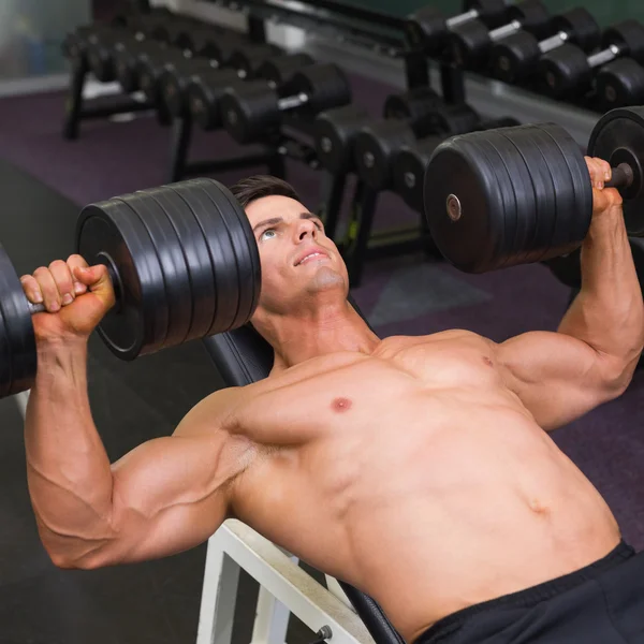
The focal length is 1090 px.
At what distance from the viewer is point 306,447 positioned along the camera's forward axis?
4.96 ft

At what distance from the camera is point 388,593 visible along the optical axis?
140cm

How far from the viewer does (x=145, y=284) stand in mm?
1378

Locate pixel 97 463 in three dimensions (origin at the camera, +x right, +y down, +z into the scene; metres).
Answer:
(-0.28, 0.18, 1.36)

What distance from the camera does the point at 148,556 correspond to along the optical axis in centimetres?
144

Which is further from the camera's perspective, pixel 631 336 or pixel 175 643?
pixel 175 643

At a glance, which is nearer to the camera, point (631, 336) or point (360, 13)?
point (631, 336)

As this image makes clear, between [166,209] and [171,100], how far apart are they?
273 centimetres

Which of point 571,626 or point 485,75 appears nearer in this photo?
point 571,626

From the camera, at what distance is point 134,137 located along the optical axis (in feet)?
16.8

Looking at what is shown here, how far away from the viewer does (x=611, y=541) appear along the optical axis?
1.48m

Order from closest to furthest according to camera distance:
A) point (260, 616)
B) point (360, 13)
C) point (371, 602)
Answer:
1. point (371, 602)
2. point (260, 616)
3. point (360, 13)

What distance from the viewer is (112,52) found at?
4570 mm

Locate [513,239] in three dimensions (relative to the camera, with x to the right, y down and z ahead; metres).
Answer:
(0.30, -0.13, 1.68)

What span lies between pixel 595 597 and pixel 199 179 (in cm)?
77

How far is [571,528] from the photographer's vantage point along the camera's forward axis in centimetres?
144

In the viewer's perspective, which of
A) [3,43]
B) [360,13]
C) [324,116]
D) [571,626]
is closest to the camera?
[571,626]

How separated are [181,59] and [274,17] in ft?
1.52

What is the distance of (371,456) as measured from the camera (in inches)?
57.5

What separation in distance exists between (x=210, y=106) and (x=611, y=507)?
2059mm

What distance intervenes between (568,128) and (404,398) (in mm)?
3723

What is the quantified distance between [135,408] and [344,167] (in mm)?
1045

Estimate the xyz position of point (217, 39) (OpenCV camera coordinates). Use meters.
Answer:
(-0.43, -1.17, 4.50)
